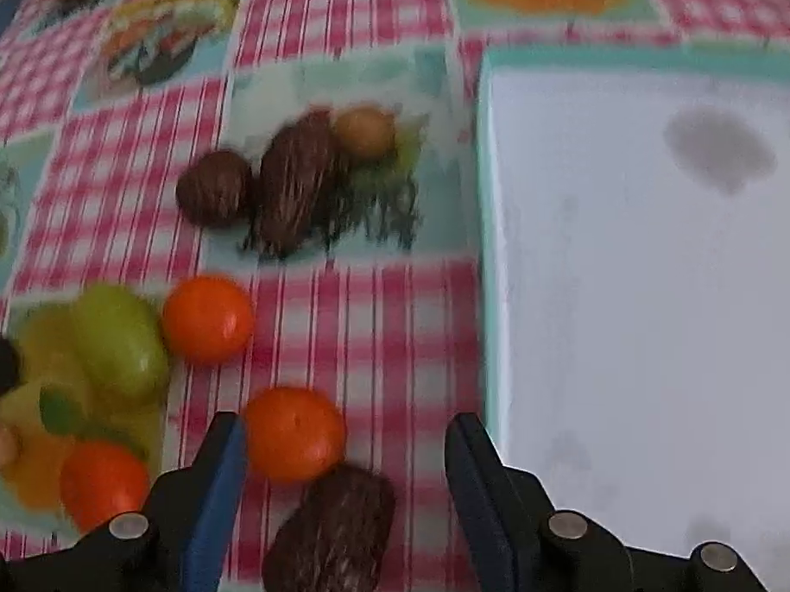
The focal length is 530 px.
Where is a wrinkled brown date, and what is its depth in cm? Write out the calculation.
Location: (302, 162)
Opposite edges: (256, 244), (328, 119)
Size in the image = √((328 − 256)² + (244 − 119)²) = 144 px
Actual size ≈ 6.2 cm
Depth = focal length × actual size ÷ size in the image = 530 × 6.2 ÷ 144 = 22.8 cm
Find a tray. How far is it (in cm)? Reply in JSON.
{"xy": [754, 334], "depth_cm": 15.9}
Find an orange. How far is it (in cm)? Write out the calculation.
Location: (298, 431)
Opposite edges: (288, 386), (303, 481)
Size in the image = √((303 − 288)² + (481 − 386)²) = 96 px
Actual size ≈ 3.2 cm
Depth = focal length × actual size ÷ size in the image = 530 × 3.2 ÷ 96 = 17.7 cm
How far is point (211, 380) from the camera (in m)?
0.210
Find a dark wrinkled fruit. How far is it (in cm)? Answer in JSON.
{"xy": [322, 567], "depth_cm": 14.6}
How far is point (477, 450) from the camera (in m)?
0.092
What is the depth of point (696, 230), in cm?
18.1
